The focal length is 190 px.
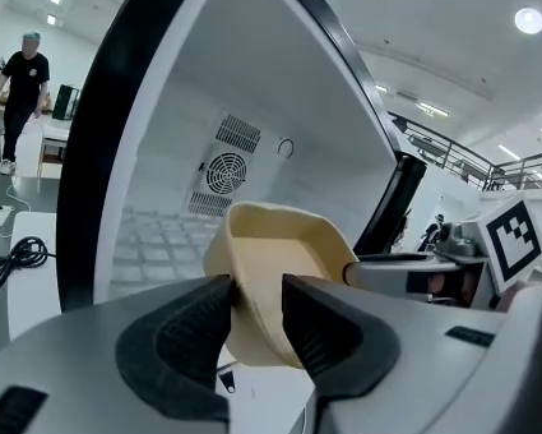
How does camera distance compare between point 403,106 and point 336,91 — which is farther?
point 403,106

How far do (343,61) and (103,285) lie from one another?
226 millimetres

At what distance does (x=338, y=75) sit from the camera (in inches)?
4.91

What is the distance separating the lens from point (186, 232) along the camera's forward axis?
27.1 centimetres

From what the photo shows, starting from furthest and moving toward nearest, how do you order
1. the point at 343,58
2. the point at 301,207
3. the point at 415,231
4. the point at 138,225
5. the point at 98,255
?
the point at 415,231 → the point at 301,207 → the point at 138,225 → the point at 343,58 → the point at 98,255

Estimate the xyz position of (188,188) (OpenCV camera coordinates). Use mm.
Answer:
(-144, -47, 314)

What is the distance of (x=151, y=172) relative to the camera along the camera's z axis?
0.258 metres

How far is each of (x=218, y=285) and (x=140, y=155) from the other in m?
0.246

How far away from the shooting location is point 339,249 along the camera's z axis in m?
0.190

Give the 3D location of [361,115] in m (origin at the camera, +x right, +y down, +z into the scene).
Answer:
(0.101, -0.106, 0.181)

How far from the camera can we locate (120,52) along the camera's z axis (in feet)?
0.141

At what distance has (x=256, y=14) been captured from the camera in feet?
0.254

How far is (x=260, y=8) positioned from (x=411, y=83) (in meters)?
6.061

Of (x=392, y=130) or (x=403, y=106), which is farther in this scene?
(x=403, y=106)

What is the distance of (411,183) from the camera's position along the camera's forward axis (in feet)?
1.046

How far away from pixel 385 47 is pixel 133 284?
19.754 feet

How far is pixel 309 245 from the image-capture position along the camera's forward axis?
201mm

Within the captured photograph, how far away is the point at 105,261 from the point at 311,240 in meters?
0.175

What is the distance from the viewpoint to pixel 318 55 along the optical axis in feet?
0.352

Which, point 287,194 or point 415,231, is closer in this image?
point 287,194

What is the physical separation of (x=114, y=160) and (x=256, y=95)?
24.6 cm

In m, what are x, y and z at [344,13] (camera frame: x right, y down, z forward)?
(1.819, -4.416, 2.743)

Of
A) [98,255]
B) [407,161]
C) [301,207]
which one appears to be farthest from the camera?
[301,207]
